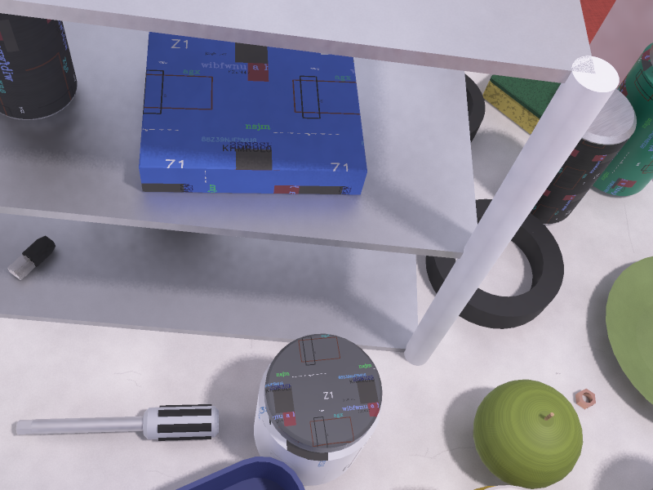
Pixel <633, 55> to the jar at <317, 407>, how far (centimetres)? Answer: About 72.0 centimetres.
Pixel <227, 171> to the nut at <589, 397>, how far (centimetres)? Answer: About 34.2 centimetres.
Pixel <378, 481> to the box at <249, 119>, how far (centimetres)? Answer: About 26.8 centimetres.
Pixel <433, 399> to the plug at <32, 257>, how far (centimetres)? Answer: About 32.0 centimetres.
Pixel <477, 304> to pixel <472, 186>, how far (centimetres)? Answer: About 14.2 centimetres.
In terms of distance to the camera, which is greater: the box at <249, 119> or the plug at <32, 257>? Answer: The plug.
